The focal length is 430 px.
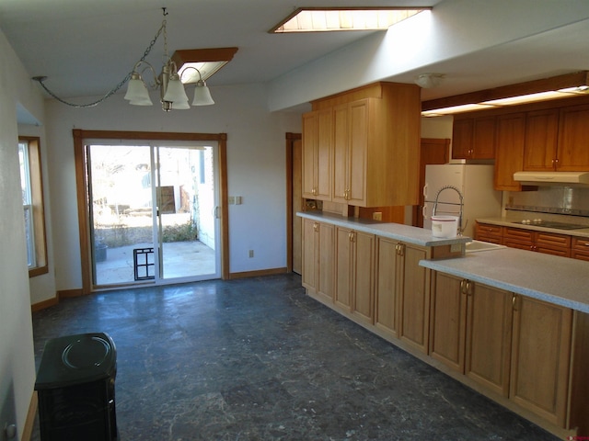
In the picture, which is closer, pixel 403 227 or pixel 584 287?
pixel 584 287

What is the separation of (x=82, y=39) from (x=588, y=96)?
4.73 meters

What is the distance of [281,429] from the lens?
2619mm

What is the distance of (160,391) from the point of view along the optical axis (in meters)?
3.08

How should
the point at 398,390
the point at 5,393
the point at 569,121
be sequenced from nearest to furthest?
the point at 5,393 → the point at 398,390 → the point at 569,121

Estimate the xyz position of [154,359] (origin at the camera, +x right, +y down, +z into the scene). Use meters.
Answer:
(-1.16, 1.16, 3.60)

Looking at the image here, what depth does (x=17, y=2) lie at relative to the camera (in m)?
2.01

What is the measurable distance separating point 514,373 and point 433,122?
4707 mm

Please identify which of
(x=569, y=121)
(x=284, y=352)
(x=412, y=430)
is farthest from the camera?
(x=569, y=121)

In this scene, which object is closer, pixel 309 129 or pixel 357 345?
pixel 357 345

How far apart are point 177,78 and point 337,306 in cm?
293

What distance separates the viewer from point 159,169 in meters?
5.70

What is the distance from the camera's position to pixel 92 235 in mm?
5535

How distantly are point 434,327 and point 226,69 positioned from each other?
3460 millimetres

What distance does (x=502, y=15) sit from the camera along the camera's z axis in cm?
263

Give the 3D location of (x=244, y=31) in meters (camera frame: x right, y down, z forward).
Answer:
(-0.39, -1.46, 3.34)

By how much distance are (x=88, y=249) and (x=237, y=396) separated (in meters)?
3.38

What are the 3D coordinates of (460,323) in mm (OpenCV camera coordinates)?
(1161, 724, 3029)

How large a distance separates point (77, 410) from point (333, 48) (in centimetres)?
372

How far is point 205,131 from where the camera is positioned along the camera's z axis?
19.3 feet

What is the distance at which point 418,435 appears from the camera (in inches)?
99.9

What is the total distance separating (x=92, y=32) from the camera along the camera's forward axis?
276cm

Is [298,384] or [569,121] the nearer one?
[298,384]
